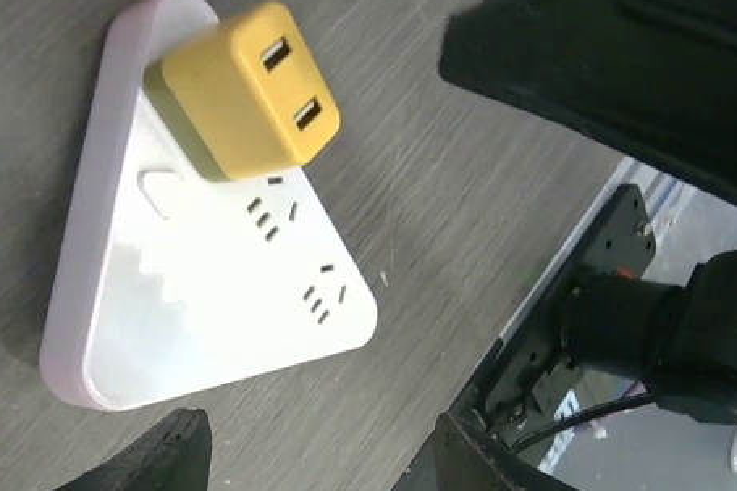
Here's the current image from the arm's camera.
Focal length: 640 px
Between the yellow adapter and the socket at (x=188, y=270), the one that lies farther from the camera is the socket.
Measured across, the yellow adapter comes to 1.5 in.
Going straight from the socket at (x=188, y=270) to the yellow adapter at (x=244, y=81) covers 2.5 in.
